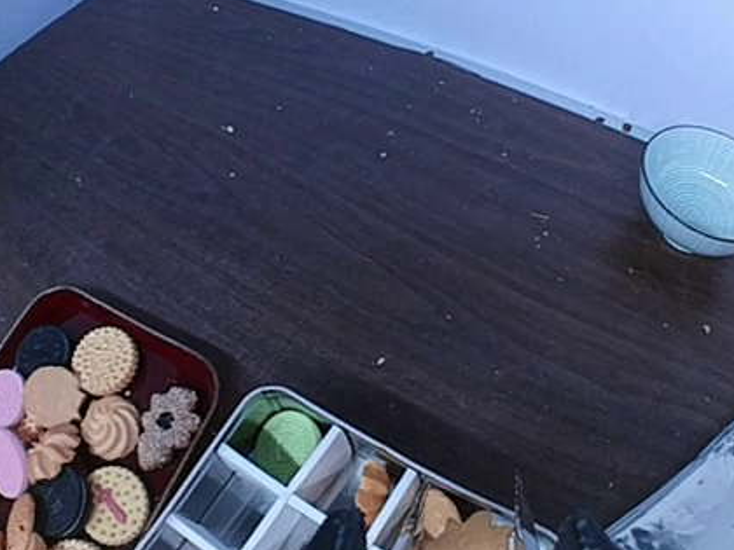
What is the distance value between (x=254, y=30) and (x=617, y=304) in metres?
0.451

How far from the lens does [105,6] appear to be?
2.099 ft

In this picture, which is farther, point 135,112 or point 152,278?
point 135,112

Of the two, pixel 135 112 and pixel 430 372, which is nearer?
pixel 430 372

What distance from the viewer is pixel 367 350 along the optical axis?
1.230 feet

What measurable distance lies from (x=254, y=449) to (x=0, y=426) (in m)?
0.171

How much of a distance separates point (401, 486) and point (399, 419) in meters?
0.073

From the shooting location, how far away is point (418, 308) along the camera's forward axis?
390 millimetres

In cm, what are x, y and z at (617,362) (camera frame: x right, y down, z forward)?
(16.0, 5.9, 35.8)

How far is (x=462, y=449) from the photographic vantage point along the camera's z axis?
1.100 feet

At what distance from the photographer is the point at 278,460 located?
31.1cm

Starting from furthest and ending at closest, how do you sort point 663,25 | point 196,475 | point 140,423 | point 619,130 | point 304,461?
point 619,130 > point 663,25 > point 140,423 > point 304,461 > point 196,475

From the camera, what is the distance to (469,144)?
1.547 feet

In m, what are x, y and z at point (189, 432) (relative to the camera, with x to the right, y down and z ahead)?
(-0.107, 0.094, 0.337)

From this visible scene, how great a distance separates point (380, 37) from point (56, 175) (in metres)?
0.344

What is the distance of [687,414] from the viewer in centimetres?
33.3

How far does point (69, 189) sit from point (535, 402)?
1.335 ft

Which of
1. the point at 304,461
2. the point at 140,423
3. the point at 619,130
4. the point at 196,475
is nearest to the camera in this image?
the point at 196,475

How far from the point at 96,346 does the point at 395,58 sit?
1.219ft

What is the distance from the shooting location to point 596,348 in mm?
364

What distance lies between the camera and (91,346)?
36.6 centimetres

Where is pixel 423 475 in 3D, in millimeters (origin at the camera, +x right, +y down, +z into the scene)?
(26, 99, 279)

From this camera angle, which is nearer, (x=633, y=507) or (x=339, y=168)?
(x=633, y=507)
